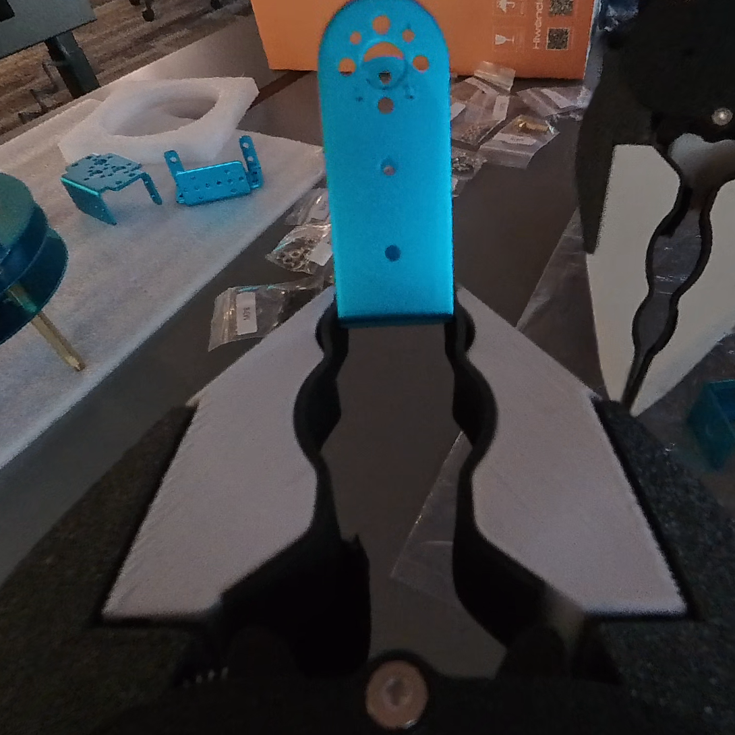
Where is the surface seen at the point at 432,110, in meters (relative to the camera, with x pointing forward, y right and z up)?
(0.105, 0.014, 0.051)

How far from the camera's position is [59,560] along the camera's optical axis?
0.072 meters

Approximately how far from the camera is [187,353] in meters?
0.284

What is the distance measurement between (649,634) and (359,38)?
0.107 metres

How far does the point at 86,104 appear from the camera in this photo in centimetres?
50.0

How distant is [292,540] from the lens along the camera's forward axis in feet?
0.236

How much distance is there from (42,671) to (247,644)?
0.069ft

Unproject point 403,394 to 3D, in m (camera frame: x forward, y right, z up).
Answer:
(0.246, 0.018, -0.011)

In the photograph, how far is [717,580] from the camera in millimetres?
64

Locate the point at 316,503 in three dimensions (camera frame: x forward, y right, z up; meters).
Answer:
(0.077, -0.006, -0.018)

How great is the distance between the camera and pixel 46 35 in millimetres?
1046

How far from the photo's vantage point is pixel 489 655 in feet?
0.580

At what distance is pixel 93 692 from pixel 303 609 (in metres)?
0.025

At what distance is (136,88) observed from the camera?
18.32 inches

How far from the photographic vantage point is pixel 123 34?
2.892 meters
